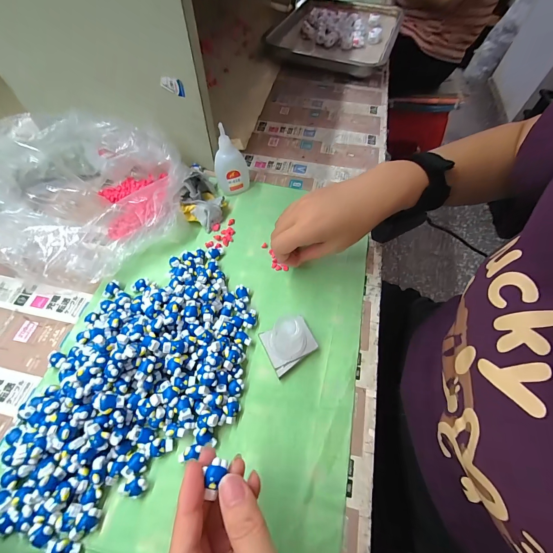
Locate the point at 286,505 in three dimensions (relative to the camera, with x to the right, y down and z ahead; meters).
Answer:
(0.008, 0.185, 0.233)

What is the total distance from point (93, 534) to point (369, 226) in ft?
1.144

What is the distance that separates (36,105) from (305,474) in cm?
58.1

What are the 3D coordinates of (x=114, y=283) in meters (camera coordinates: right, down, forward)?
(-0.187, 0.008, 0.333)

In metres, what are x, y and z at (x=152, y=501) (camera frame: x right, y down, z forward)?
(-0.102, 0.184, 0.237)

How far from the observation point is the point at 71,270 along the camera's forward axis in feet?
1.081

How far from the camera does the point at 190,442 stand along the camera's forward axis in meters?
0.253

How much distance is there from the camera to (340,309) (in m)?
0.323

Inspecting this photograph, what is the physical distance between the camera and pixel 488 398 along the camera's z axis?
0.182m

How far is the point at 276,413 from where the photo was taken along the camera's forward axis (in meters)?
0.269

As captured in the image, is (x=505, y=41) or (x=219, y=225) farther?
(x=505, y=41)

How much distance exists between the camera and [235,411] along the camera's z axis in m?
0.262

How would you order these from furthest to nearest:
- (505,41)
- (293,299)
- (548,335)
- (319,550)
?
(505,41) > (293,299) > (319,550) > (548,335)

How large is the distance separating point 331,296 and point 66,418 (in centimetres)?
27.3

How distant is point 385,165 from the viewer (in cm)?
29.4

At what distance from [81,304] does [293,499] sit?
295 millimetres

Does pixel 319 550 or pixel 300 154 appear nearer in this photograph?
pixel 319 550

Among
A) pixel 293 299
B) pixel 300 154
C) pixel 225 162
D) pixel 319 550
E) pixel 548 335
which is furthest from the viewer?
pixel 300 154

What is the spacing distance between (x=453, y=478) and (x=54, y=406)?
0.343 metres

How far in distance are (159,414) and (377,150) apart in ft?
1.499

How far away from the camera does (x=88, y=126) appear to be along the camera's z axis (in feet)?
1.277

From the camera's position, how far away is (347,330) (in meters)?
0.311

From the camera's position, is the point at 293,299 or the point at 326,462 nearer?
the point at 326,462
